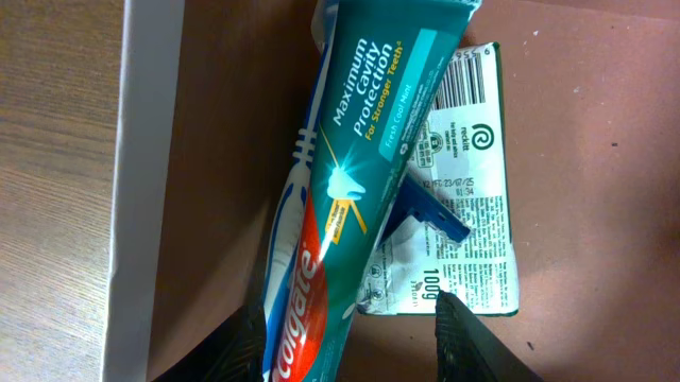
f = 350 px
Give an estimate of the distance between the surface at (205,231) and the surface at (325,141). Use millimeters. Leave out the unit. 40
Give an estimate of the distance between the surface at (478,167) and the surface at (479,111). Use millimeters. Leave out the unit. 16
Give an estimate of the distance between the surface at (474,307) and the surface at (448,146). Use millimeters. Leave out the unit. 53
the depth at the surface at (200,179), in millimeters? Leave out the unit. 84
